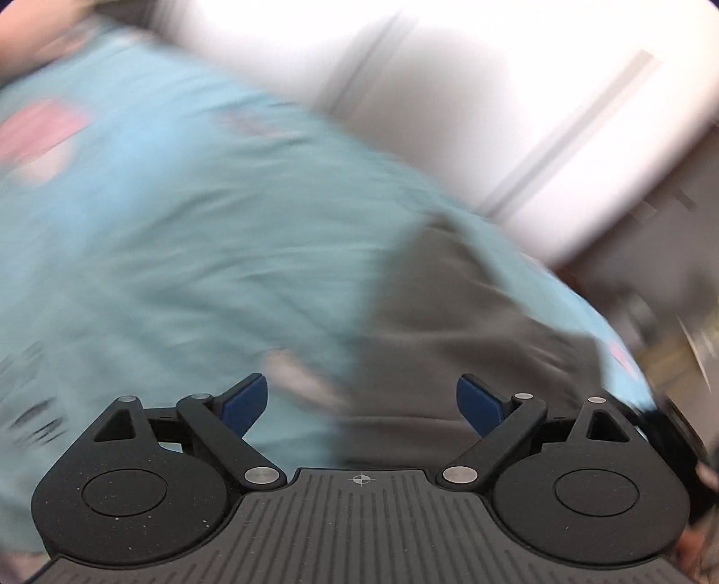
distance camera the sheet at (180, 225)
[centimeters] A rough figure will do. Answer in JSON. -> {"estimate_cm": 22}
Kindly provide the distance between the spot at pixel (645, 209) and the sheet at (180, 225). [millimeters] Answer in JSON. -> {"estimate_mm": 2838}
